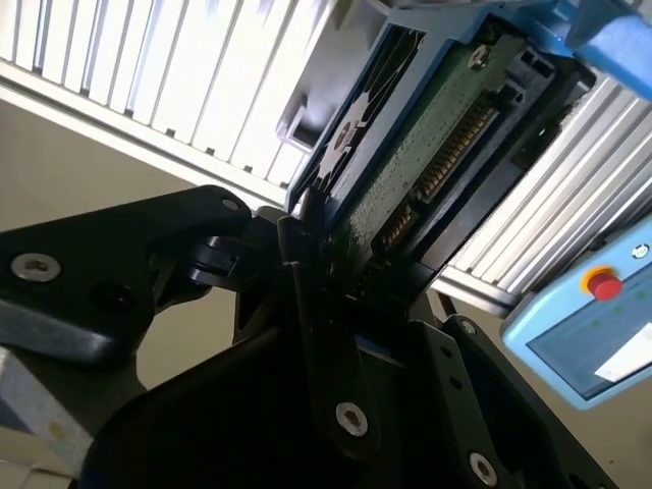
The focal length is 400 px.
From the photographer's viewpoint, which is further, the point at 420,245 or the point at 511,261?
the point at 511,261

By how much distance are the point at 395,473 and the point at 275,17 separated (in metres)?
0.360

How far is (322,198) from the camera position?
14.0cm

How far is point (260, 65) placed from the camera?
35.6cm

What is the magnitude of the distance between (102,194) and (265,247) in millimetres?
1390

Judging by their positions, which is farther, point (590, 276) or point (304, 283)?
point (590, 276)

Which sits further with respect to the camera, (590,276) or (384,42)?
(590,276)

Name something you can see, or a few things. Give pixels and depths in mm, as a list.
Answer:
- disk (428, 153): 95 mm
- pendant (591, 326): 474 mm

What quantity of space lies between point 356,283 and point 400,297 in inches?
0.49

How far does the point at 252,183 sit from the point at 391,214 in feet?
1.086

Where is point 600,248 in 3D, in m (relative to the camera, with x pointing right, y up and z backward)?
(0.294, 0.000, -0.428)

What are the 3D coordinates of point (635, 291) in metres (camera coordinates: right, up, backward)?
(0.350, -0.050, -0.451)

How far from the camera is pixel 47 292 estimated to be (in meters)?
0.062

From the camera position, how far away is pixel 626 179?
418mm

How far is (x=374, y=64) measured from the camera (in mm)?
154

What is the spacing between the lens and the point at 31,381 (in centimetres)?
5.8

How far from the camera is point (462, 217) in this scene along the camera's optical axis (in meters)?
0.094

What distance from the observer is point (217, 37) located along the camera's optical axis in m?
0.343
